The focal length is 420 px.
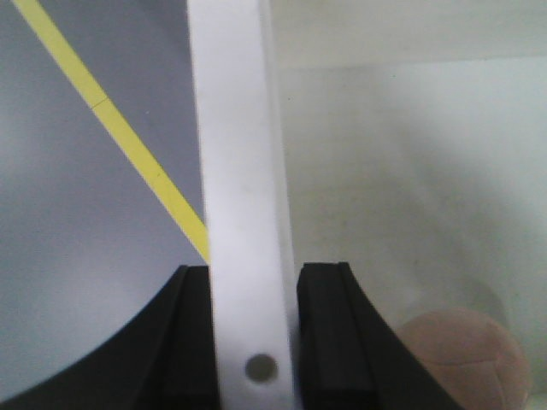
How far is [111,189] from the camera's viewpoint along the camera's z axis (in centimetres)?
117.7

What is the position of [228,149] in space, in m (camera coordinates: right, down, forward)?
(-0.007, -0.008, 0.088)

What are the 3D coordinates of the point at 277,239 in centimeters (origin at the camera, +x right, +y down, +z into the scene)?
(0.3, 1.0, 8.3)

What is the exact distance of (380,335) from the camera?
84mm

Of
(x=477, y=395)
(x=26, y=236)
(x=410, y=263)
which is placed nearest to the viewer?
(x=477, y=395)

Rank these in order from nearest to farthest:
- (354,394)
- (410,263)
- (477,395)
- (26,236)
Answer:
(354,394), (477,395), (410,263), (26,236)

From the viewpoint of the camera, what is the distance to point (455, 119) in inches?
12.79

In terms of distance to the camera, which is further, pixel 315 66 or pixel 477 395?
pixel 315 66

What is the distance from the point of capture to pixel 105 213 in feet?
3.80

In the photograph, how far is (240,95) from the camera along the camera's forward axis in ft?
0.30

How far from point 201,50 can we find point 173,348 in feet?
0.20

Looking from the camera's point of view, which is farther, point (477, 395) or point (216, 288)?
point (477, 395)

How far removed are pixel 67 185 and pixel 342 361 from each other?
1234 mm

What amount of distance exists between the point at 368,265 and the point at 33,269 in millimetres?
1050

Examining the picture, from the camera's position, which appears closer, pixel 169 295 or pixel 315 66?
pixel 169 295

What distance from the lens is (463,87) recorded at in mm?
330

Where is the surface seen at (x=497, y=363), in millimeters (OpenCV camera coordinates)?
(123, 94, 224)

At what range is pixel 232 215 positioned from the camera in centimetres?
8.4

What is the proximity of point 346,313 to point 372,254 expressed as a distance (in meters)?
0.22

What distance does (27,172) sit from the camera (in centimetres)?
115.3

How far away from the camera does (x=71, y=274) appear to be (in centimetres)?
109.5

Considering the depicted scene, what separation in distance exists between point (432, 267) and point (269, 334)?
0.26 m

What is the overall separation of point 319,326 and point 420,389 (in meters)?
0.02
